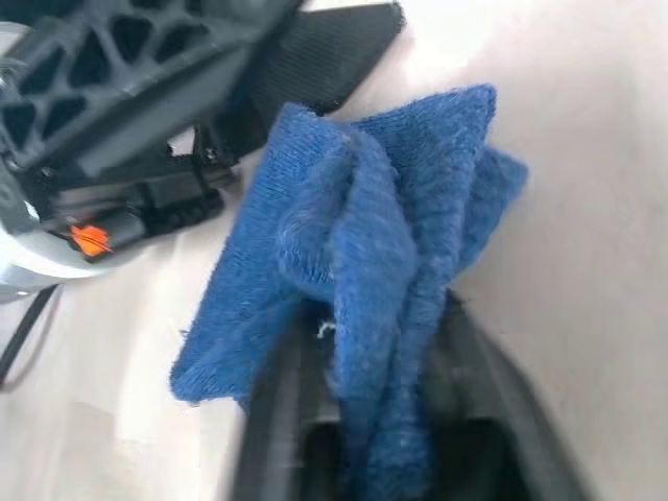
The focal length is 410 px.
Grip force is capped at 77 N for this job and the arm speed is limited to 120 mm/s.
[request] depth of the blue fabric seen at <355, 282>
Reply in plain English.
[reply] The camera depth at the blue fabric seen at <355, 282> is 6.2 cm.
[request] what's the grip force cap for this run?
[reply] The grip force cap is 77 N.
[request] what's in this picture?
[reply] A crumpled blue cloth lies on a pale surface between blurry dark gripper fingers, with black and white equipment at the upper left.
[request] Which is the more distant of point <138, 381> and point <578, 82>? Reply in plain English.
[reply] Depth comparison of point <138, 381> and point <578, 82>: the farther is point <138, 381>.
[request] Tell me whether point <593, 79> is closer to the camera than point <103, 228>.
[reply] yes
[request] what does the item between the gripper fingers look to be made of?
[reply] It looks like a soft woven or knitted fabric.
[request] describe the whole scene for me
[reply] The camera looks down at a light-coloured surface with a folded piece of blue cloth near the middle. Dark gripper fingers, out of focus, come in from the bottom edge. At the upper left there's black and white mechanical equipment with an orange detail and a dark cable.
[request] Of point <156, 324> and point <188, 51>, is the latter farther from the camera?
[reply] no
